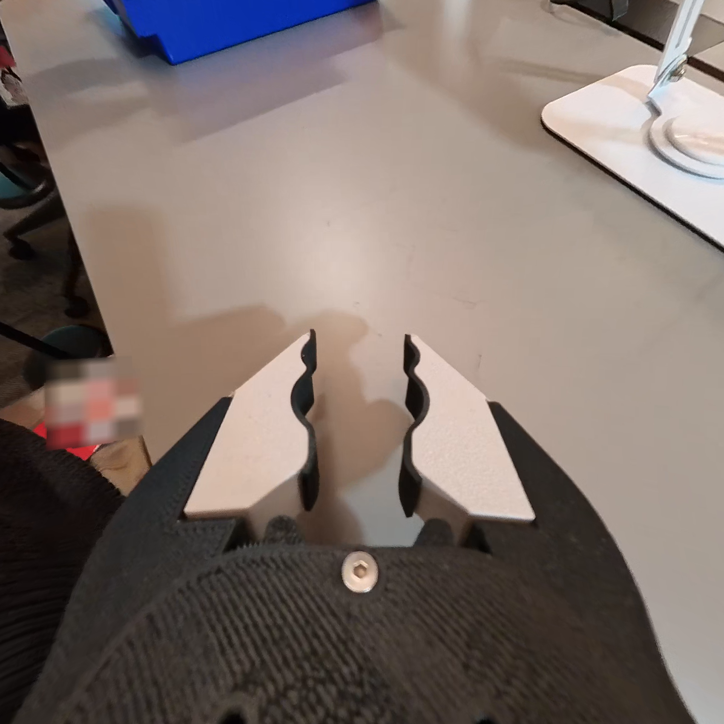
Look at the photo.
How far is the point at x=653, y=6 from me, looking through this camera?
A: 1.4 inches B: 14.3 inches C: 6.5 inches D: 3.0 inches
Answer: B: 14.3 inches
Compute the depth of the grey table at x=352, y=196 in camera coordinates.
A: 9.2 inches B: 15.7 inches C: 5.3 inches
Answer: A: 9.2 inches
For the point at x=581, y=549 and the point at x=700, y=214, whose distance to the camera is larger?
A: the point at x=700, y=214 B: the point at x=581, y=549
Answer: A: the point at x=700, y=214
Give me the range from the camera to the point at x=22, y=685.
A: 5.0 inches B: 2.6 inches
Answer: A: 5.0 inches
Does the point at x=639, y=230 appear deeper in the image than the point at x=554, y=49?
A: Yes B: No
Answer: B: No
